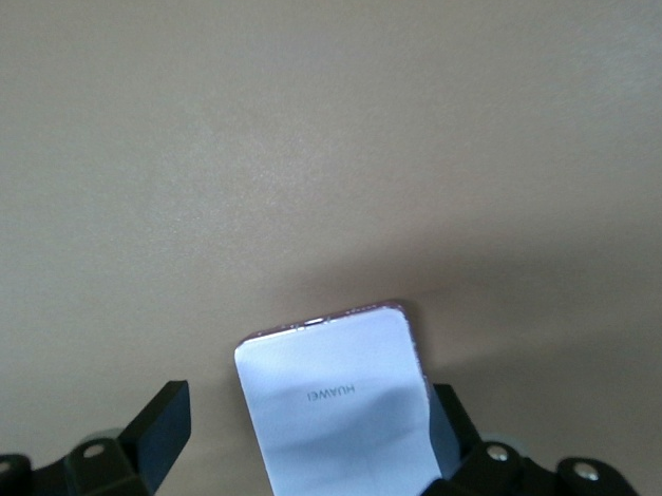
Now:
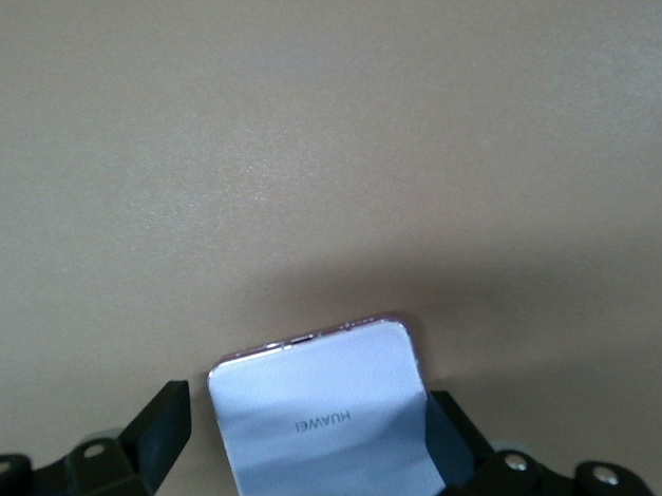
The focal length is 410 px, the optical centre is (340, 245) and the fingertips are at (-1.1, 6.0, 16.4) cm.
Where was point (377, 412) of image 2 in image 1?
[378, 386]
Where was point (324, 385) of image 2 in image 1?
[333, 362]
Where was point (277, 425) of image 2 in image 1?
[292, 395]
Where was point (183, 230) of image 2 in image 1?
[205, 233]
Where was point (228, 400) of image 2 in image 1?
[251, 372]
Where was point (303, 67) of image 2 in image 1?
[303, 84]
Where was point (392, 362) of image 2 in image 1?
[391, 344]
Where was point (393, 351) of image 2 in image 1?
[392, 334]
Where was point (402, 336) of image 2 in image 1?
[401, 321]
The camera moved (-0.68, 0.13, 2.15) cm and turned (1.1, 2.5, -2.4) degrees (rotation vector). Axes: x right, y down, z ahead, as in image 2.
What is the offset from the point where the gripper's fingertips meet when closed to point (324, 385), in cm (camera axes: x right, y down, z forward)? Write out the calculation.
Same point in image 1: (333, 362)
Lens distortion: small
Corrected for the turn = (333, 362) rotated by (-1.1, -2.5, 2.4) degrees = (310, 370)
Parallax in y = 370 - 385 = -15 px
Pixels from centre = 370 - 245 = 125 px
Depth = (focal length * move down - pixels from centre * move ahead) / parallax = (410 * 0.13 - 125 * 2.15) / (-15) = (53.3 - 268.75) / (-15) = -215.45 / (-15) = 14.4 cm
Right of the camera = (x - centre x) * depth / focal length = (324 - 340) * 14.4 / 410 = -0.6 cm
Down from the camera = (y - centre y) * depth / focal length = (385 - 245) * 14.4 / 410 = 4.9 cm
From the fingertips = (right, down, depth) - fingertips = (-0.6, 4.9, 14.4) - (-1.1, 6.0, 16.4) = (0.5, -1.1, -2.0) cm
If I closed now, would that point be between the fingertips? maybe
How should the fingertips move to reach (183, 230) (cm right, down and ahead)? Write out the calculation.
Same point in image 1: (205, 233)
Lens distortion: small
Corrected for the turn = (205, 233) rotated by (-1.1, -2.5, 2.4) degrees = (185, 235)
Parallax in y = 235 - 230 = 5 px, too small to triangulate
Depth ≈ 16.1 cm
Right of the camera = (x - centre x) * depth / focal length = (183 - 340) * 16.1 / 410 = -6.2 cm
Down from the camera = (y - centre y) * depth / focal length = (230 - 245) * 16.1 / 410 = -0.6 cm
From the fingertips = (right, down, depth) - fingertips = (-6.2, -0.6, 16.1) - (-1.1, 6.0, 16.4) = (-5.1, -6.6, -0.3) cm
If I closed now, would that point be between the fingertips? no
